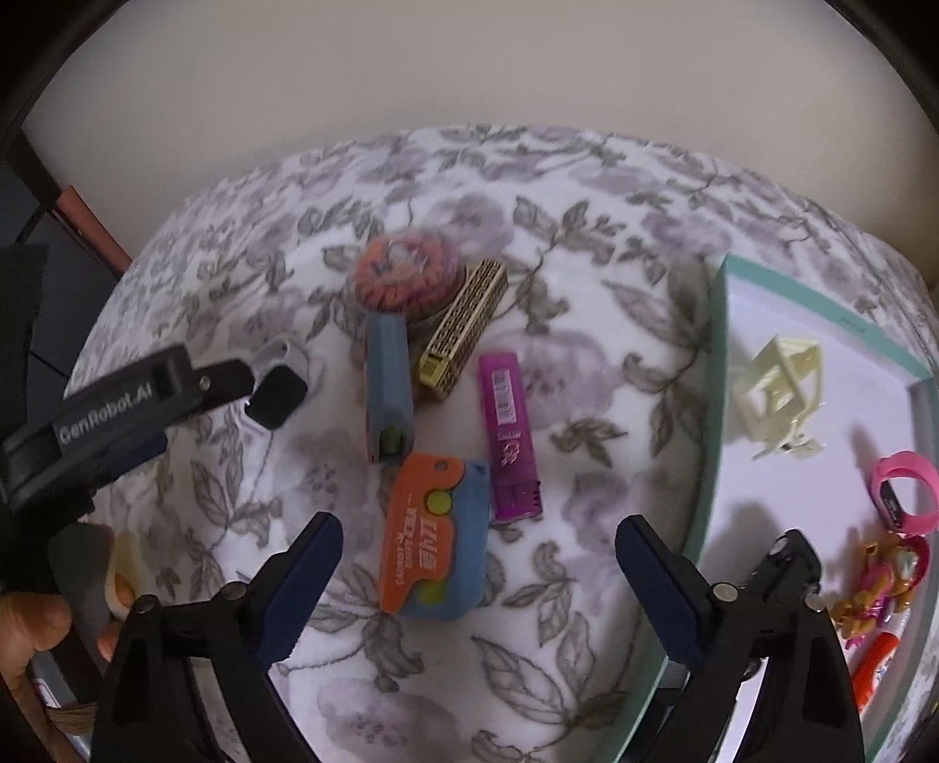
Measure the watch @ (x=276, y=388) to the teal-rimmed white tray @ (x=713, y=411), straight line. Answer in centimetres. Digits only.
22.4
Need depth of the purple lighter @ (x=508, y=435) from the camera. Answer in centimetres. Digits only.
16.0
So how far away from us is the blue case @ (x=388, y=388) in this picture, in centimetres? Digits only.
14.4
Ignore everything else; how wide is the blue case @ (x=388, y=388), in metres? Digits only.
0.020
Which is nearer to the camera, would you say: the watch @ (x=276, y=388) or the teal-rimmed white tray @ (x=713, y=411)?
teal-rimmed white tray
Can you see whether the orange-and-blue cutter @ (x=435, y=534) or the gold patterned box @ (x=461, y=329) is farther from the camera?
gold patterned box
